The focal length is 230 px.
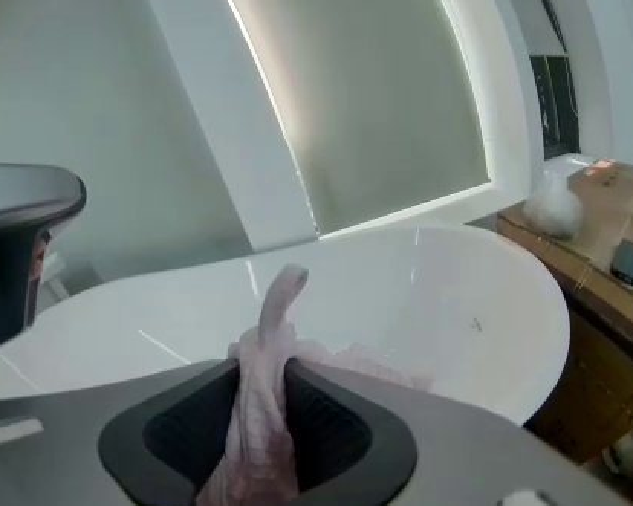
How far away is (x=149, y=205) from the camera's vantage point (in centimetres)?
70.5

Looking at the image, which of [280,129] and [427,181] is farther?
[427,181]

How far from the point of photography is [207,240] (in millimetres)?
801

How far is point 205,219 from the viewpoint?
76.8cm

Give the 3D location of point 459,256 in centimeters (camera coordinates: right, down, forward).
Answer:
(31.1, 0.8, 48.3)

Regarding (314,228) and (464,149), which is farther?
(464,149)

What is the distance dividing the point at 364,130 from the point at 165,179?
2.355 feet

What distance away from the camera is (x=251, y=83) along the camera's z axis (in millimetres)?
497

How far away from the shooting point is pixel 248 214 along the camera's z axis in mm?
646

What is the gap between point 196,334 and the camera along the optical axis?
61.2cm

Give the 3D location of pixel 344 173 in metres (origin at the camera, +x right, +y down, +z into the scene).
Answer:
(0.104, -0.277, 0.797)

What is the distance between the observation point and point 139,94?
540 millimetres

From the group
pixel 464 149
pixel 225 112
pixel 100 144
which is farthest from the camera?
pixel 464 149

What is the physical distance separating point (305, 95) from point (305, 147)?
0.172 meters

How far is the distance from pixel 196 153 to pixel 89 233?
2.046ft

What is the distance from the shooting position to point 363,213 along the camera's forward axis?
2.854 feet

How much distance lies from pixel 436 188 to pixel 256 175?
68.9 cm
